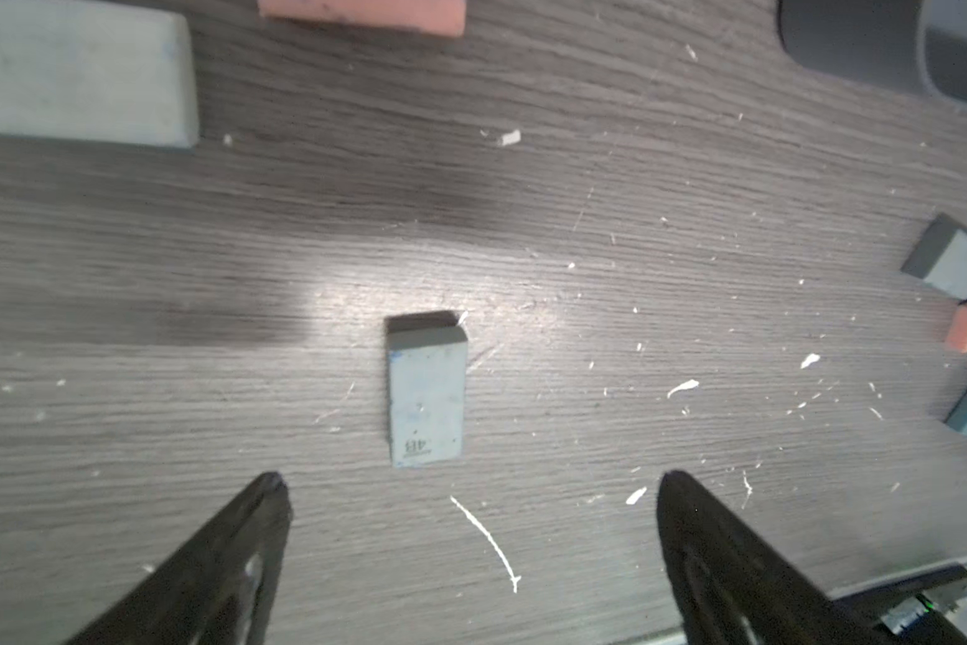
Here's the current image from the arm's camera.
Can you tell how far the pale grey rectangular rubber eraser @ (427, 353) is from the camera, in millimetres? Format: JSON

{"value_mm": 129}

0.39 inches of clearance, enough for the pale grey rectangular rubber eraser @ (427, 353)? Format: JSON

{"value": false}

